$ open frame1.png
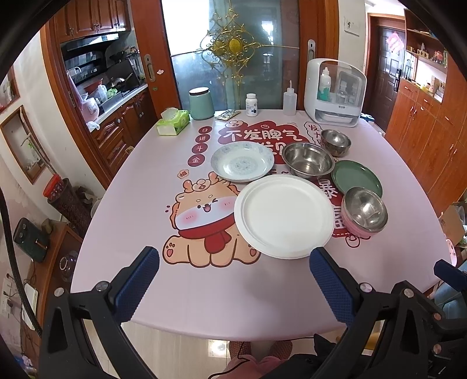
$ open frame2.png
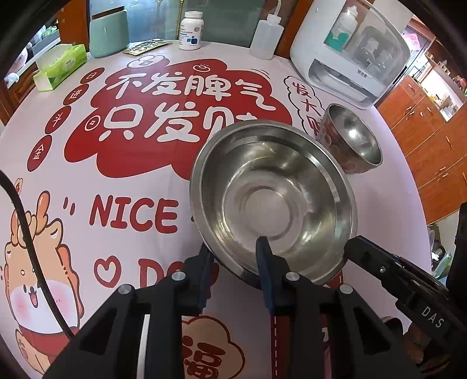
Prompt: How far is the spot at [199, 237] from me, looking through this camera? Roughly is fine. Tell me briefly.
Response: 15 cm.

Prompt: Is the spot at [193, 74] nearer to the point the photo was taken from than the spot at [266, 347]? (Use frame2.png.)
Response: No.

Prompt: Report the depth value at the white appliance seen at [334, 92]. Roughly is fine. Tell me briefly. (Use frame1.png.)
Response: About 57 cm from the camera.

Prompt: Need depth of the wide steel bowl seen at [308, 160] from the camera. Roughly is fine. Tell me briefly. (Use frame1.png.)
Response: Roughly 50 cm from the viewpoint.

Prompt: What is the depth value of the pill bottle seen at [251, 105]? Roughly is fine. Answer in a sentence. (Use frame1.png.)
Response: The pill bottle seen at [251, 105] sits about 70 cm away.

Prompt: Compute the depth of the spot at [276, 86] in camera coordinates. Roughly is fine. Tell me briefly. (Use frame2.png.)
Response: Roughly 29 cm from the viewpoint.

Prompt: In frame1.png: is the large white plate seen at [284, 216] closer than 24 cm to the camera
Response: No.

